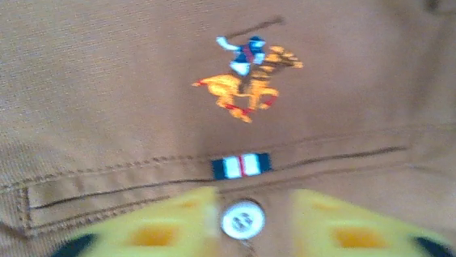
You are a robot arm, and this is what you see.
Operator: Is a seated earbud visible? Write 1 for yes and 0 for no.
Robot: 0
